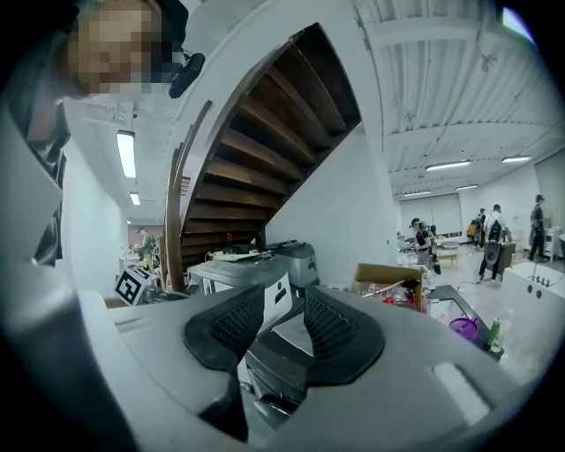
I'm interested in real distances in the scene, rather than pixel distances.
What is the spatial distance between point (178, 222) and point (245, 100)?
138.8cm

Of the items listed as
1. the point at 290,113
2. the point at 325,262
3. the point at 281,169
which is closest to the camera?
the point at 290,113

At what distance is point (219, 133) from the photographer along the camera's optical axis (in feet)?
2.47

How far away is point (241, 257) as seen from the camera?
87.3 cm

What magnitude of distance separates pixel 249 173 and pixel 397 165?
341.8 cm

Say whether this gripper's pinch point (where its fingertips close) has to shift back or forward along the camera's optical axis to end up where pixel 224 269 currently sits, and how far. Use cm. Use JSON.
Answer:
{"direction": "forward", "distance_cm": 62.5}

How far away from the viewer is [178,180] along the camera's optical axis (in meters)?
1.23

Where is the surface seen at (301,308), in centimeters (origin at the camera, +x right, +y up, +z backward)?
(9.5, -46.0, -61.9)

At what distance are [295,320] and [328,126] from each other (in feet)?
5.81

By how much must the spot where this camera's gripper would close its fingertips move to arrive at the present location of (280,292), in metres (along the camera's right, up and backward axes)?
(-0.012, -0.404, -0.676)

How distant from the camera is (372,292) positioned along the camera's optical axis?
82.0 cm

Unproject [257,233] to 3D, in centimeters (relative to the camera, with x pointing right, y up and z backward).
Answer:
(-44.7, -22.3, -226.0)

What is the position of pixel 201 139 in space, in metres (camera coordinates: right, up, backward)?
(-0.804, 0.804, -1.074)

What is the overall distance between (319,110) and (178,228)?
193.3 centimetres

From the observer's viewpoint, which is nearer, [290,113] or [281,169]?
[290,113]

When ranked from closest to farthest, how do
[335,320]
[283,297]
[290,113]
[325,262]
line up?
[335,320] → [283,297] → [290,113] → [325,262]

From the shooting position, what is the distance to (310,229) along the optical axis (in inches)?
66.53

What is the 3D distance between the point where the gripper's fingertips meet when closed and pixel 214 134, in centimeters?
103.5

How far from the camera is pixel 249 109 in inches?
29.05

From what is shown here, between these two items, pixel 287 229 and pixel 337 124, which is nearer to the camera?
pixel 337 124

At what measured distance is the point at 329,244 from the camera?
154.2cm

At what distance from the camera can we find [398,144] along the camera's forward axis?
1.71 meters

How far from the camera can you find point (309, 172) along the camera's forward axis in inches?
65.87

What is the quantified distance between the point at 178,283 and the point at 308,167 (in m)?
2.13

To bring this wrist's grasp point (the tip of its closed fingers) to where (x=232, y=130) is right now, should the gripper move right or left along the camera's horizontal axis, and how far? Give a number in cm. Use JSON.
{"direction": "left", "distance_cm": 38.3}

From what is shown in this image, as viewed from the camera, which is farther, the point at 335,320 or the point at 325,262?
the point at 325,262

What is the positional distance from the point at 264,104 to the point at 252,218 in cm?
135.8
